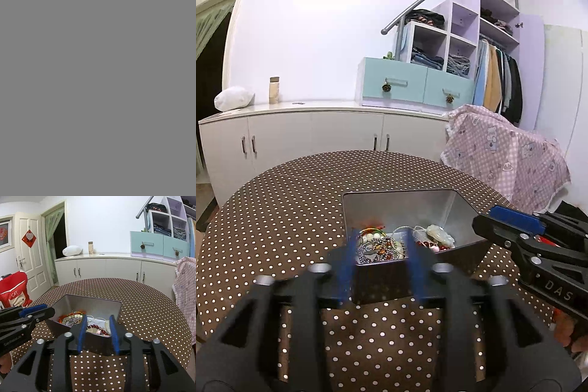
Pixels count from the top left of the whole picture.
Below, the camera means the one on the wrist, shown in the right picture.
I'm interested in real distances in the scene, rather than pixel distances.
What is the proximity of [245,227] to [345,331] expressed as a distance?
0.188 meters

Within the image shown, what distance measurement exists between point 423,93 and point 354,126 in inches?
18.31

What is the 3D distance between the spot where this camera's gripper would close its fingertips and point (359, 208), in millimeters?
76

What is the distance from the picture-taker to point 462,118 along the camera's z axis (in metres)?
0.975

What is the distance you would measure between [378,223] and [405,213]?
35mm

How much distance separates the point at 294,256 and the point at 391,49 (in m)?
1.435

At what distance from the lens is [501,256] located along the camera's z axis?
0.223 metres

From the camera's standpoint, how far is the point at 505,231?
121mm

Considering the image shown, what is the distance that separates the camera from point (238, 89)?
0.773 metres

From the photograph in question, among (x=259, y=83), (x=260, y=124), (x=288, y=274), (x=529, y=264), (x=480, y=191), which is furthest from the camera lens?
(x=259, y=83)

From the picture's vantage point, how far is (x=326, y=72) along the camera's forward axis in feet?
3.408

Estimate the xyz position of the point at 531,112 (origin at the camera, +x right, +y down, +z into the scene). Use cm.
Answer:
(109.2, -62.2, 102.6)

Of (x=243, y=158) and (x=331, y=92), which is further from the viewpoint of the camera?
(x=331, y=92)

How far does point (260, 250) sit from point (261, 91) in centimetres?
139.1

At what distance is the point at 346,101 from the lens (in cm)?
108.9

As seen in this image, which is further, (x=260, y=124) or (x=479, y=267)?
(x=260, y=124)

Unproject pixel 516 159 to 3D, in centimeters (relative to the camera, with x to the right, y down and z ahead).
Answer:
(55.4, -15.4, 68.0)

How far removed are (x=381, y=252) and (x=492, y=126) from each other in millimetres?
870

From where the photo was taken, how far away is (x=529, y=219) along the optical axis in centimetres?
13.2

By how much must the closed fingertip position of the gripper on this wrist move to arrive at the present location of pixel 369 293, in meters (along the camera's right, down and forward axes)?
(-0.010, 0.053, 0.009)

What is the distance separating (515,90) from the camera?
0.991 meters

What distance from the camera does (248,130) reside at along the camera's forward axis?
0.719 m

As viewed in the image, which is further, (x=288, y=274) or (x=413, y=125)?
(x=413, y=125)

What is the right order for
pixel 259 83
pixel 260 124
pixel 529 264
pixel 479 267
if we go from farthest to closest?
pixel 259 83 > pixel 260 124 > pixel 479 267 > pixel 529 264

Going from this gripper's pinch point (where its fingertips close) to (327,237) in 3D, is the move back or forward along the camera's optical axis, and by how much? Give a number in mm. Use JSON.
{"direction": "forward", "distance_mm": 84}

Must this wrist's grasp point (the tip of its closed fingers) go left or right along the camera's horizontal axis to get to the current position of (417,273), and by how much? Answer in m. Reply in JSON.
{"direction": "right", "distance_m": 0.020}

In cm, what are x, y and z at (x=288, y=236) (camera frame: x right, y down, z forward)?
(-12.7, 5.2, 20.3)
